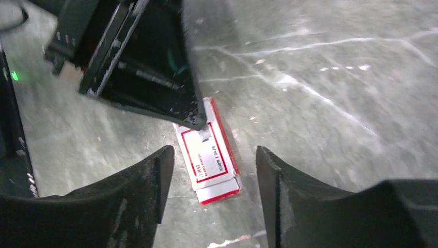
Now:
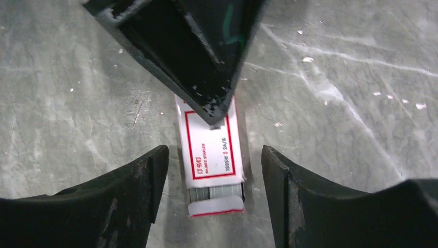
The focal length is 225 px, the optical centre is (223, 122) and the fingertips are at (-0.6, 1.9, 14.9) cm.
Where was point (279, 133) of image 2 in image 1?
[255, 124]
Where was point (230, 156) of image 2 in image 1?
[221, 158]
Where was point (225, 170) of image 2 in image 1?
[219, 171]
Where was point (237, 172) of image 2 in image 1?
[229, 170]
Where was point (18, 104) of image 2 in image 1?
[67, 159]
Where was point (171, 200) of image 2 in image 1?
[188, 200]
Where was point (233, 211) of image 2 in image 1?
[233, 194]
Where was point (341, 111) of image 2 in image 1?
[299, 92]
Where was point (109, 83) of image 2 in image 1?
[122, 126]
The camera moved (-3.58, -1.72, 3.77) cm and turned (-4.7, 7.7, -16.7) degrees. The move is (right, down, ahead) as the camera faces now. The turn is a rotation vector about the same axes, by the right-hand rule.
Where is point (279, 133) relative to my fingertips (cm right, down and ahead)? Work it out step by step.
In image 1: (255, 124)
Lens distortion: small
Corrected for the turn = (255, 124) rotated by (4.7, -7.7, 16.7) degrees = (226, 111)
Shift in x = 226 - 279 = -53 px
Pixels from centre = 226 - 223 = 3 px
Depth = (focal length * move right - pixels from centre * move ahead) / shift = (225 * (-3.58) - 3 * 3.77) / (-53) = (-805.5 - 11.31) / (-53) = -816.81 / (-53) = 15.4 cm
Right of the camera = (x - centre x) * depth / focal length = (279 - 223) * 15.4 / 225 = 3.8 cm
Down from the camera = (y - centre y) * depth / focal length = (133 - 122) * 15.4 / 225 = 0.8 cm
Offset = (right, down, depth) - fingertips = (3.8, 0.8, 15.4) - (-0.6, 1.9, 14.9) = (4.4, -1.1, 0.5) cm
Would the fingertips close on that exact spot? maybe
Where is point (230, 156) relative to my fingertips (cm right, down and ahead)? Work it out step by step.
In image 1: (221, 158)
Lens distortion: small
Corrected for the turn = (221, 158) rotated by (4.7, -7.7, 16.7) degrees = (183, 133)
Shift in x = 183 - 230 = -47 px
Pixels from centre = 183 - 223 = -40 px
Depth = (focal length * move right - pixels from centre * move ahead) / shift = (225 * (-3.58) - (-40) * 3.77) / (-47) = (-805.5 - (-150.8)) / (-47) = -654.7 / (-47) = 13.9 cm
Right of the camera = (x - centre x) * depth / focal length = (230 - 223) * 13.9 / 225 = 0.4 cm
Down from the camera = (y - centre y) * depth / focal length = (156 - 122) * 13.9 / 225 = 2.1 cm
Offset = (right, down, depth) - fingertips = (0.4, 2.1, 13.9) - (-0.6, 1.9, 14.9) = (1.0, 0.2, -1.0) cm
Would the fingertips close on that exact spot? yes
